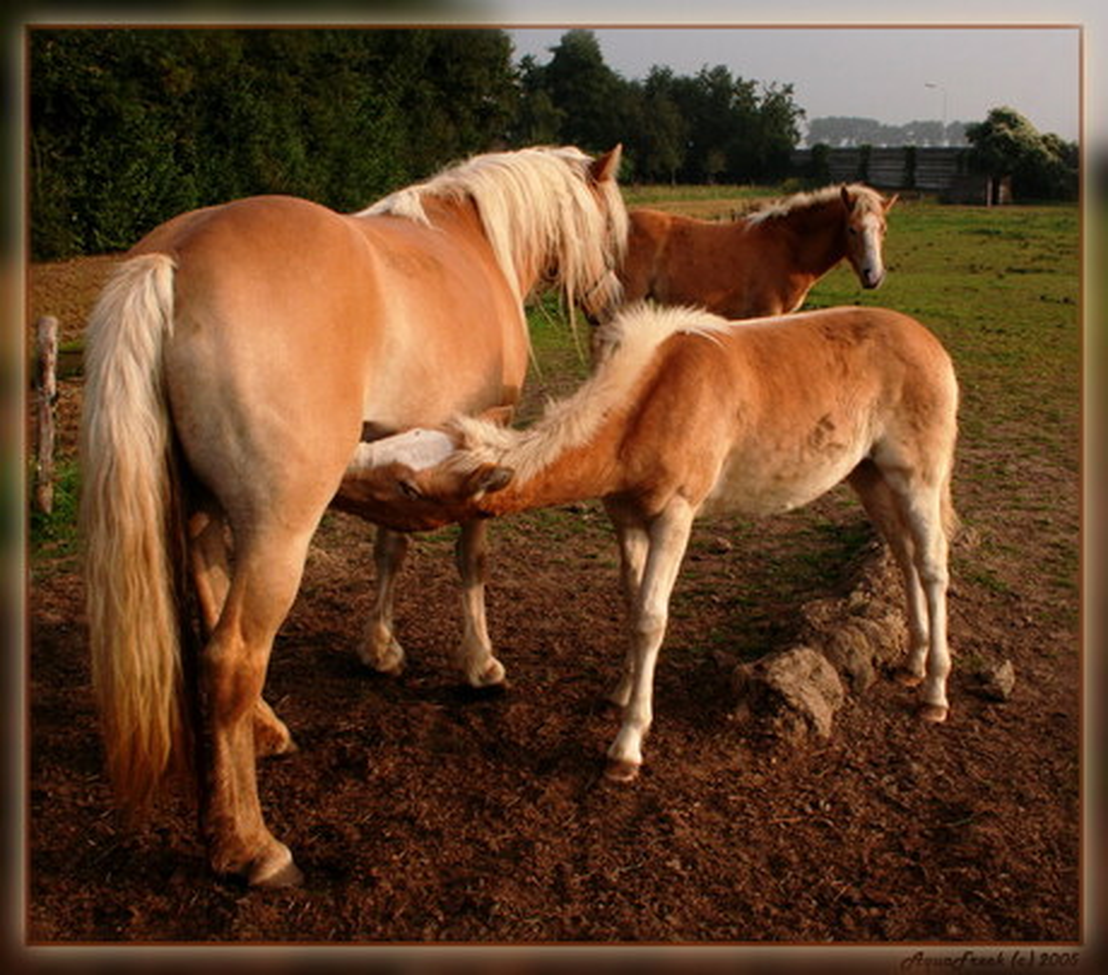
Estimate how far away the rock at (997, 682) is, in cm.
476.6
